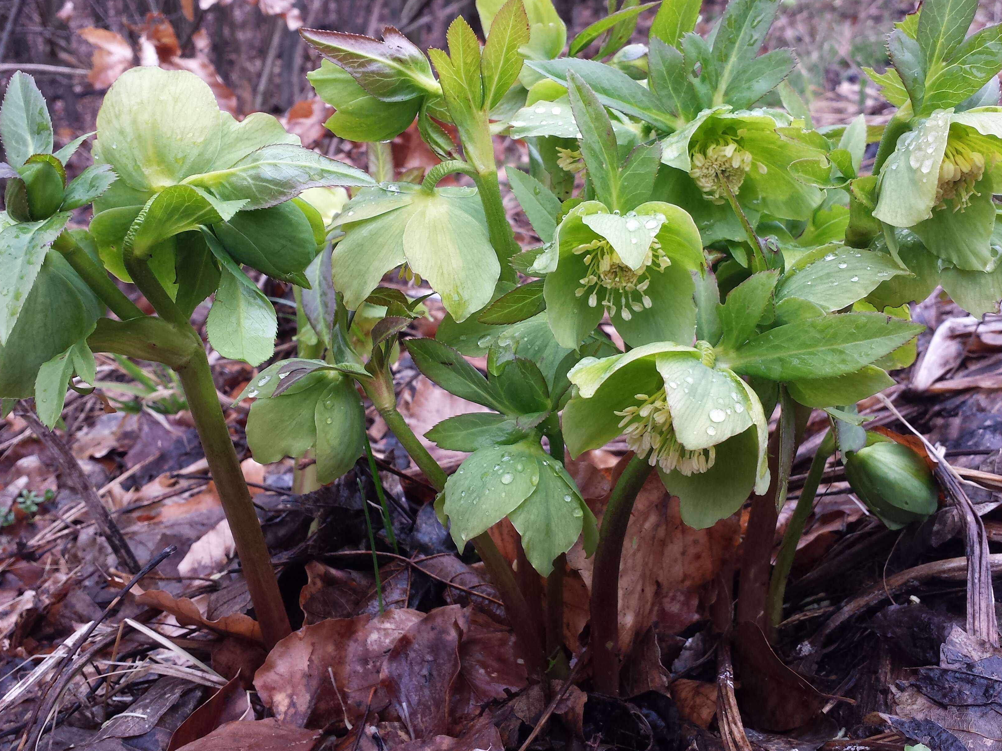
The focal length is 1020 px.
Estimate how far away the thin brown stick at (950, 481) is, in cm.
33.4
